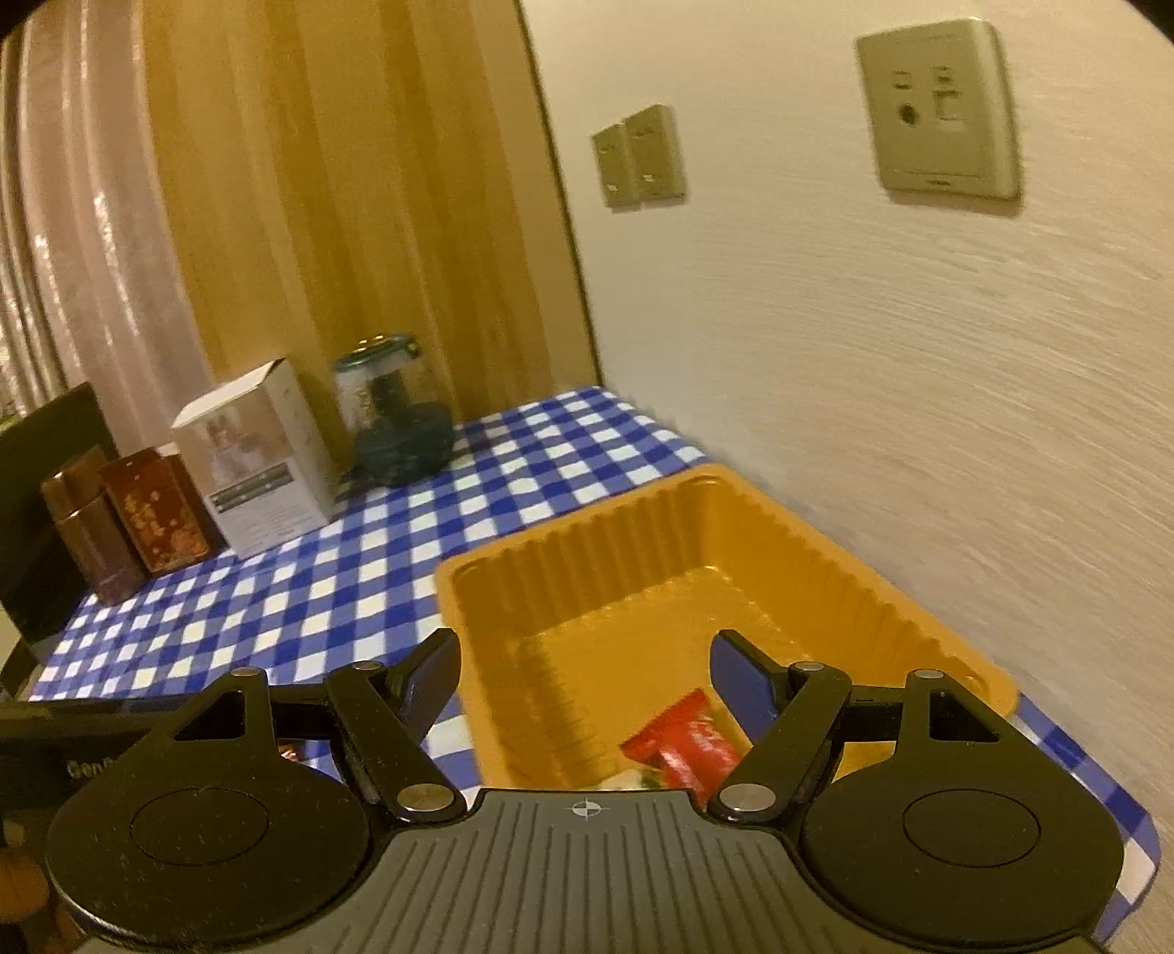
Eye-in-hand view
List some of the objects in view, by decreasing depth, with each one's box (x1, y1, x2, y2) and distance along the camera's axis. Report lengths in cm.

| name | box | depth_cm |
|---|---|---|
| clear plastic jar | [334, 334, 455, 487] | 57.8 |
| yellow curtain | [142, 0, 594, 458] | 53.3 |
| brown box | [101, 448, 221, 575] | 51.9 |
| white cardboard box | [172, 359, 338, 558] | 51.4 |
| beige light switch | [592, 124, 641, 208] | 46.6 |
| beige light switch | [624, 104, 686, 202] | 39.2 |
| yellow plastic bin | [437, 465, 1018, 789] | 36.2 |
| red packet | [621, 688, 740, 805] | 23.8 |

